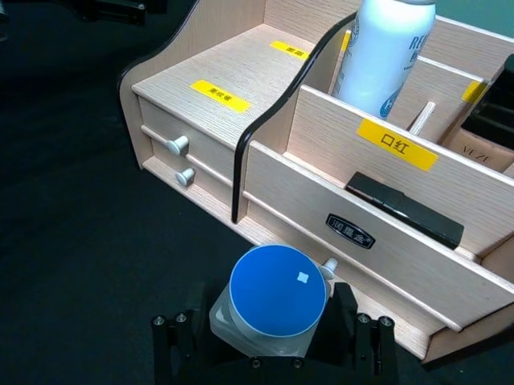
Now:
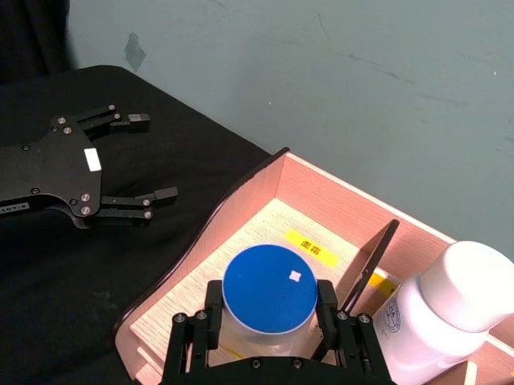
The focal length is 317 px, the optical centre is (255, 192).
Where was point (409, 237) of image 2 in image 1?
hidden
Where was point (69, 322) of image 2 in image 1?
[82, 134]
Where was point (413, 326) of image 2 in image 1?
[370, 20]
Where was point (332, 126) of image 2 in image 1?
out of view
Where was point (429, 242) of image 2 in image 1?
hidden
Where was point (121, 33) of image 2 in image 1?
out of view
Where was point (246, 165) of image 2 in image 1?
hidden
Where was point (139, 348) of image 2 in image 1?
[143, 125]
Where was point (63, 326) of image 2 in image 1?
[78, 137]
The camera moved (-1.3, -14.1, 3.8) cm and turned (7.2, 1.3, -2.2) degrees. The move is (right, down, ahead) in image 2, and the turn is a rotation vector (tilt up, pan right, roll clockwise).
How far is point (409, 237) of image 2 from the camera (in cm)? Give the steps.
Same point in image 1: hidden, so can't triangulate
Estimated depth ~ 24.4 cm
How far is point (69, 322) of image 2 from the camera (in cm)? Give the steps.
Same point in image 1: (82, 134)
Lens distortion: small
Corrected for the turn = (82, 134) rotated by (-7.2, -1.3, 2.2) degrees = (77, 167)
Shift in y = 167 - 322 = -155 px
Pixels from centre = 167 - 192 = -25 px
Depth = (focal length * move down - pixels from centre * move ahead) / shift = (317 * (-14.1) - (-25) * 3.8) / (-155) = (-4469.7 - (-95)) / (-155) = -4374.7 / (-155) = 28.2 cm
